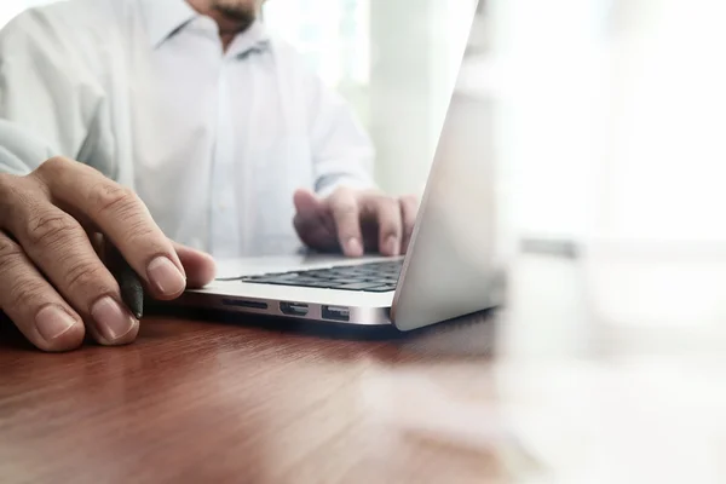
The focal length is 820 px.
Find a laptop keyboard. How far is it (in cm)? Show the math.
Position in the image: (339, 277)
Edges: (241, 280), (399, 274)
Span in pixels = √((399 - 241)² + (280 - 274)²) = 158 px
Real span ≈ 9.8 cm
Depth = focal length · real span / span in pixels = 820 · 9.8 / 158 = 50.9 cm
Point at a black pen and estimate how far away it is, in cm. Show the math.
Position in the image: (126, 281)
Edges: (108, 243), (142, 315)
Span in pixels = √((142 - 108)² + (315 - 243)²) = 80 px
Real span ≈ 4.1 cm
Depth = focal length · real span / span in pixels = 820 · 4.1 / 80 = 42.0 cm
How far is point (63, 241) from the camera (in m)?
0.435
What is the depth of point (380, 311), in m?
0.412
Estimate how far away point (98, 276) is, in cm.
41.5
